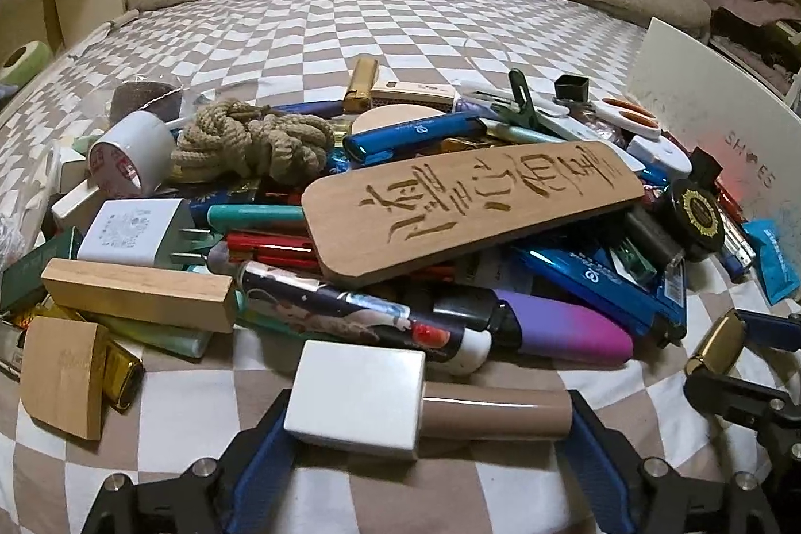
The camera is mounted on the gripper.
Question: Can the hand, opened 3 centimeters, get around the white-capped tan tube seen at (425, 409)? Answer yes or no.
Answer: yes

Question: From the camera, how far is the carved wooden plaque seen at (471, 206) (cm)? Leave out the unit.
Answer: 12.0

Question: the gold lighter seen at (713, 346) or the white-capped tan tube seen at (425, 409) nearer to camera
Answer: white-capped tan tube

